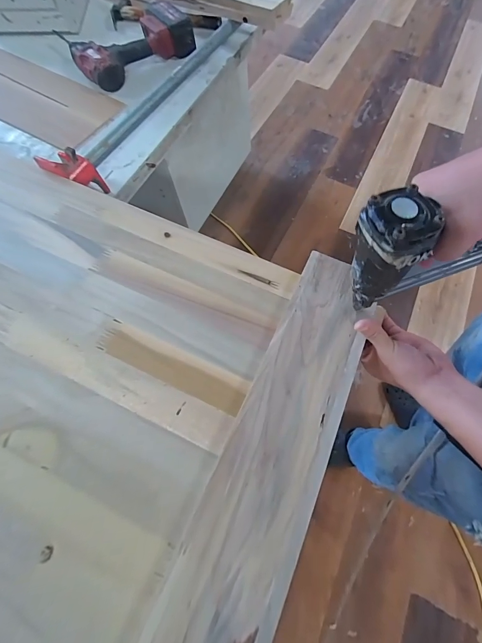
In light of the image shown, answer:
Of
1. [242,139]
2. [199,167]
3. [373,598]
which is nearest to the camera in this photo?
[373,598]

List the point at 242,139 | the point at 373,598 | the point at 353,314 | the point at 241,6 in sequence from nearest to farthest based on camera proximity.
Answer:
1. the point at 353,314
2. the point at 241,6
3. the point at 373,598
4. the point at 242,139

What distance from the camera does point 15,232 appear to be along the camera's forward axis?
47.7 cm

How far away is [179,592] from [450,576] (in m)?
1.055

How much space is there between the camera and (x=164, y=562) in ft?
1.155

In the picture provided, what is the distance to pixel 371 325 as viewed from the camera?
36.3 cm

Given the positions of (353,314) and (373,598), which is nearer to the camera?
(353,314)

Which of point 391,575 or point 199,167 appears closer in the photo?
point 391,575

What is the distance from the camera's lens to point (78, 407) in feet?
1.319

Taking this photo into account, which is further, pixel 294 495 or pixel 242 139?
pixel 242 139

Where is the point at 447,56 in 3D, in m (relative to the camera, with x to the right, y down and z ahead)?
(1.282, -1.653, 1.643)

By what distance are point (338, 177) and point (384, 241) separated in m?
1.401

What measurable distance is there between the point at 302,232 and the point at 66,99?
3.058ft

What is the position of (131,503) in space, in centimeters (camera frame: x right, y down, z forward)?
(-9.7, 16.1, 37.1)

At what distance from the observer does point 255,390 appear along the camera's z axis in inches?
14.77

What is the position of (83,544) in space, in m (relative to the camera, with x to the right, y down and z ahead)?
(-0.134, 0.188, 0.366)

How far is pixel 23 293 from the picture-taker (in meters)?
0.449

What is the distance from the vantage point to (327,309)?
0.395 metres

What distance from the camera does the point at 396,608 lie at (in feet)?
3.301

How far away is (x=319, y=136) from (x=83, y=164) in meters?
1.347

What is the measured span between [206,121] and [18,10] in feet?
1.778

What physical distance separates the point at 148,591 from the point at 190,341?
215 mm

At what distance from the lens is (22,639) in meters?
0.351
